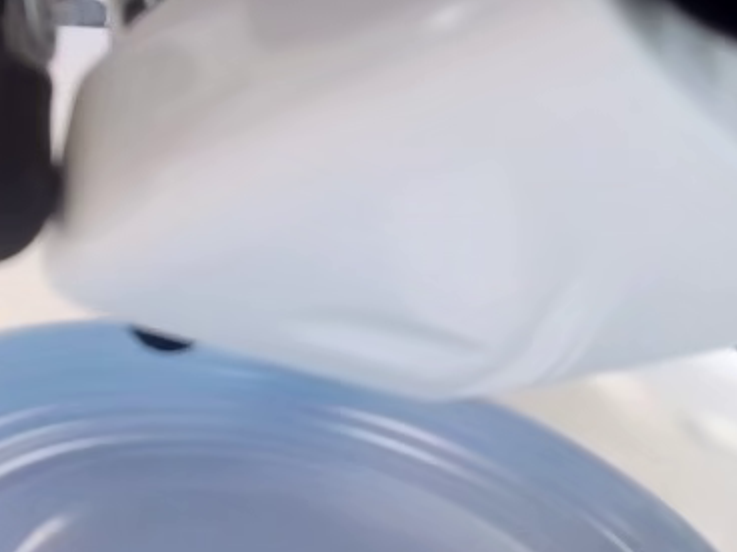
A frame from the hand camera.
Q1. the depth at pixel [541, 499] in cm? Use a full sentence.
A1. Relative to the camera, pixel [541, 499] sits at a depth of 17.5 centimeters.

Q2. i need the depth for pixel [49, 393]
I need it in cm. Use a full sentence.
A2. The distance from the camera to pixel [49, 393] is 15.6 centimeters.

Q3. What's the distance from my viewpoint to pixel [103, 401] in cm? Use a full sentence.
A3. The image puts pixel [103, 401] at a depth of 16.4 centimeters.

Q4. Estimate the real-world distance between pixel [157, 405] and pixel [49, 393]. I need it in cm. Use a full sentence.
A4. The real-world distance between pixel [157, 405] and pixel [49, 393] is approximately 2.4 centimeters.

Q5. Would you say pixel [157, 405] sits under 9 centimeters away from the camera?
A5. No

